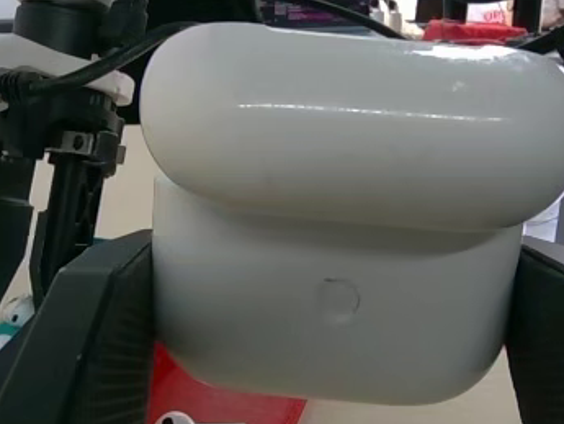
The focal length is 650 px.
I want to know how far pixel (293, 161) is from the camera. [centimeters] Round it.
7 cm
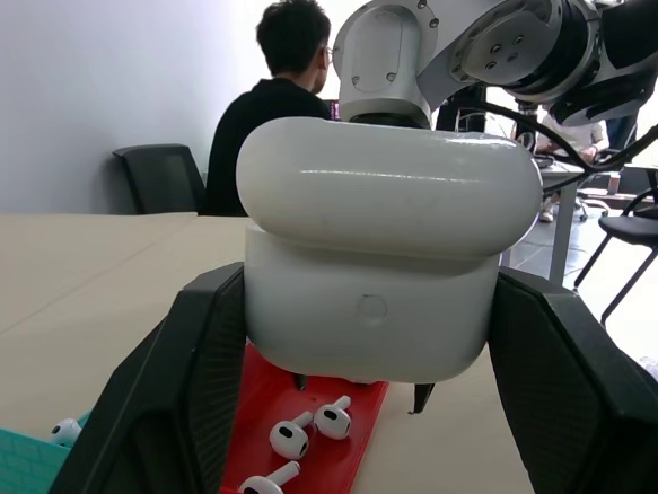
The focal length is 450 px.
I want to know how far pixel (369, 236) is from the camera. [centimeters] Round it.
8 cm
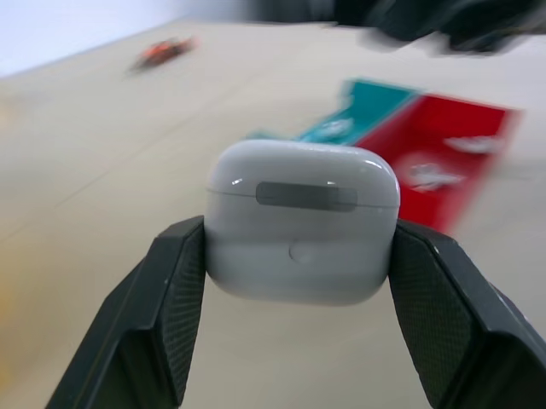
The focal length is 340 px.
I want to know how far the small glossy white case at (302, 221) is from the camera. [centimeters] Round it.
9 cm
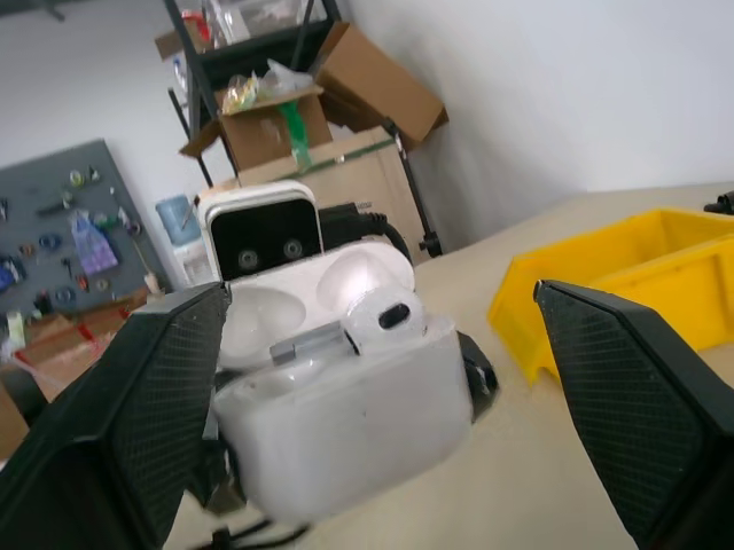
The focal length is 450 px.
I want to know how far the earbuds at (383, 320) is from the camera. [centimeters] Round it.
9 cm
